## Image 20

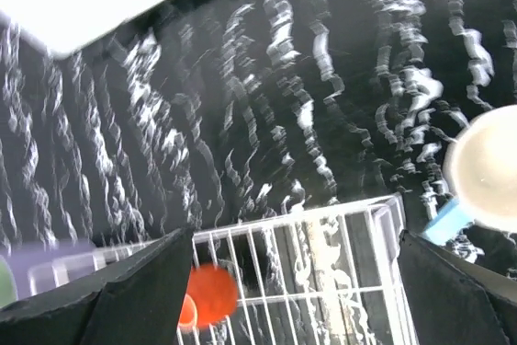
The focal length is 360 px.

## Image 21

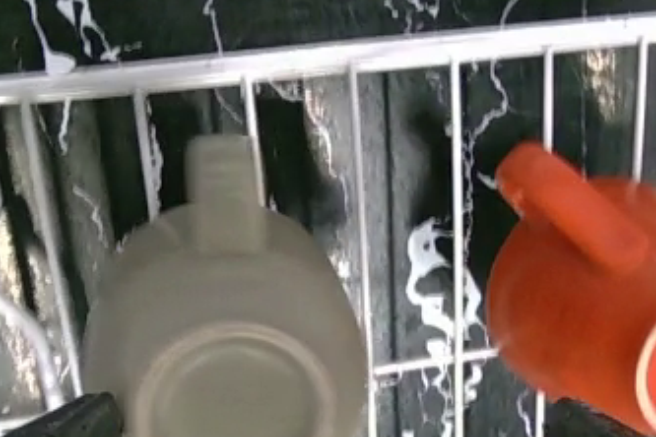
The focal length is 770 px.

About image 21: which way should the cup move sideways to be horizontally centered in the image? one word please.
left
